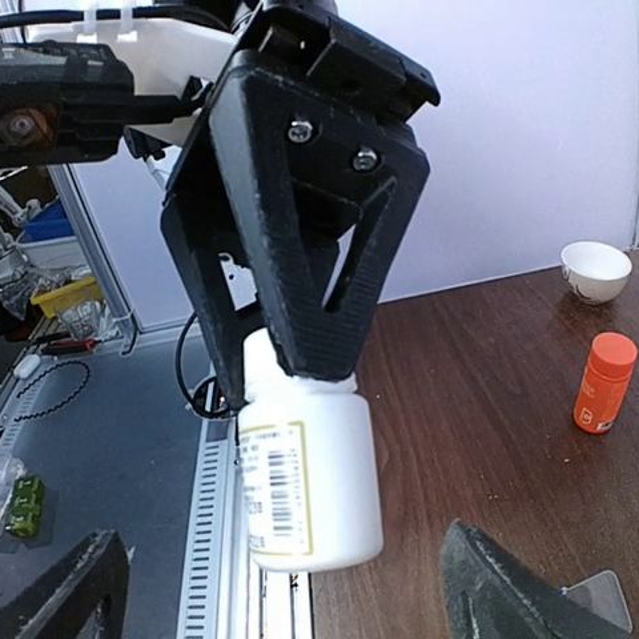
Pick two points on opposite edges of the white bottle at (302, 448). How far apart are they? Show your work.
Actual size ~ 3.1 cm
Edge pixels: (240, 454), (372, 442)
Size in pixels = sqrt((372 - 240)**2 + (454 - 442)**2) = 133 px
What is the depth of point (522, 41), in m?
0.53
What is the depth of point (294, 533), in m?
0.09
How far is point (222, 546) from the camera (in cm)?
42.5
